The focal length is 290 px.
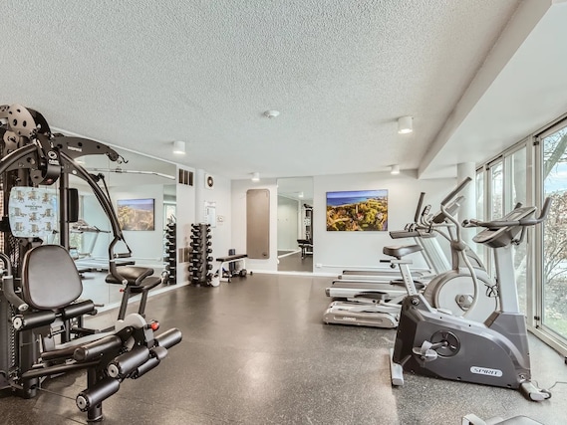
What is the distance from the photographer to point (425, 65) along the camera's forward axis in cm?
215

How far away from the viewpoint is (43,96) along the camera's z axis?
271cm

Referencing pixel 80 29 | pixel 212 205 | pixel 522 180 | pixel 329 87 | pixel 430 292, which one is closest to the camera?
pixel 80 29

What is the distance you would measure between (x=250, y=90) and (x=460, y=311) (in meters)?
2.96

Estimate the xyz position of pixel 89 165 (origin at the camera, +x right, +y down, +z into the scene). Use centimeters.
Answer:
(-299, -72, 454)

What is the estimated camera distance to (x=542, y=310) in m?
3.22

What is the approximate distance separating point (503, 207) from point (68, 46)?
5198 millimetres

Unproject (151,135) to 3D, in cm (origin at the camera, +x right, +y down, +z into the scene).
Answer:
(-177, -103, 398)

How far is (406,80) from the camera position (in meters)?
2.37

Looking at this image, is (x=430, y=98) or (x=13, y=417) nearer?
(x=13, y=417)

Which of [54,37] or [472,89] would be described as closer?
[54,37]

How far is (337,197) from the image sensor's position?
23.2 ft

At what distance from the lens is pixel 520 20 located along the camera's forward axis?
5.13 feet

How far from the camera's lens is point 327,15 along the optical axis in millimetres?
1629

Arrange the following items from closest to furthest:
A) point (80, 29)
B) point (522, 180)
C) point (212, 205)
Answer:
point (80, 29)
point (522, 180)
point (212, 205)

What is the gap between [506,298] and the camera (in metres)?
2.29

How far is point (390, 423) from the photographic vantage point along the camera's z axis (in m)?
1.84

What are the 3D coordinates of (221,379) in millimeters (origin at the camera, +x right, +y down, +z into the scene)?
(-498, 1352, 2373)

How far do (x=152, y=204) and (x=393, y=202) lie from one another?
201 inches

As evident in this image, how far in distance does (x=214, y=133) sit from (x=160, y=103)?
3.37ft

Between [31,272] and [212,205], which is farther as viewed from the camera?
[212,205]

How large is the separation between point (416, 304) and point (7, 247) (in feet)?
10.8

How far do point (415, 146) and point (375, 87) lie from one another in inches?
94.8
